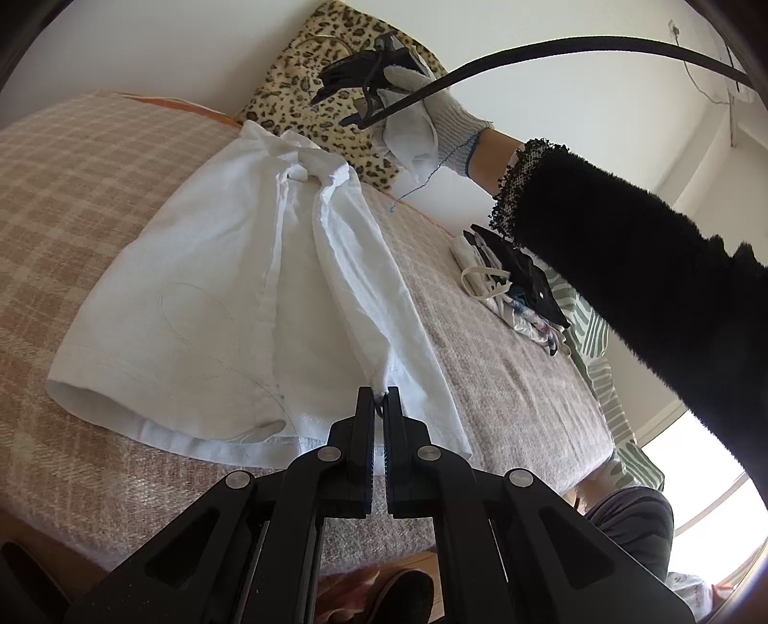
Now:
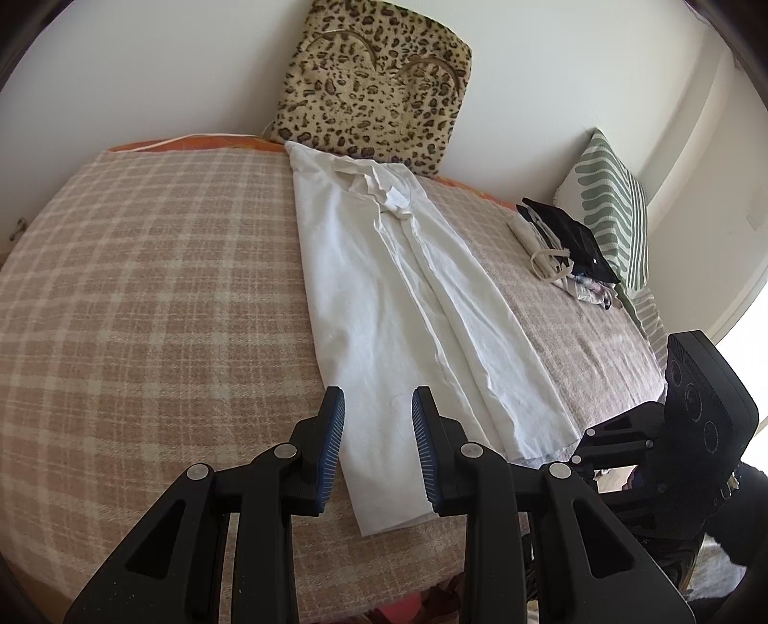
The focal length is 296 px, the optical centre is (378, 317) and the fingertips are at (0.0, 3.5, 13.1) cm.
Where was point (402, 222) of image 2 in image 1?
[313, 190]
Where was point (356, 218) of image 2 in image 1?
[264, 170]
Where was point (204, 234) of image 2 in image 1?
[111, 160]
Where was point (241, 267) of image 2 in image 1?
[117, 187]
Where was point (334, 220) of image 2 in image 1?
[242, 166]
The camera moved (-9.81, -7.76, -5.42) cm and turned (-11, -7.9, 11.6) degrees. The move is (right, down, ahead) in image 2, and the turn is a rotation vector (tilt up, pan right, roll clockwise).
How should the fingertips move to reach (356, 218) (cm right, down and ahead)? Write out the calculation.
In image 1: (264, 170)
Lens distortion: too large to triangulate
Depth: about 32.0 cm
Right of the camera: about -2.5 cm
Down from the camera: about -11.2 cm
From the fingertips = (right, down, depth) - fingertips = (-2.5, -11.2, 32.0) - (0.0, 3.5, 13.1) = (-2.5, -14.7, 18.9) cm
If I closed now, would that point be between the fingertips? no
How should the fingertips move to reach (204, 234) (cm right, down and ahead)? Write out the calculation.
In image 1: (111, 160)
Lens distortion: too large to triangulate
Depth: about 24.1 cm
Right of the camera: about -16.8 cm
Down from the camera: about -8.1 cm
From the fingertips = (right, down, depth) - fingertips = (-16.8, -8.1, 24.1) - (0.0, 3.5, 13.1) = (-16.8, -11.6, 11.0) cm
If I closed now, would that point be between the fingertips? no
